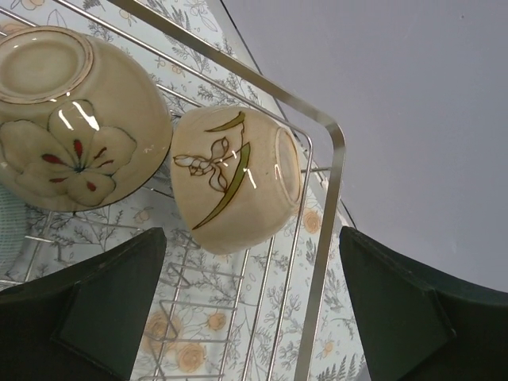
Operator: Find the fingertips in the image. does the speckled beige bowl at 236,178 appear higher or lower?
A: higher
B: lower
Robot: A
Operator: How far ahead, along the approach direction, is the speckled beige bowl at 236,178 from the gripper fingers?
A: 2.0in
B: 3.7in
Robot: A
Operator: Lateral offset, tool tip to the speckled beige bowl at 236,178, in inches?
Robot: 0.4in left
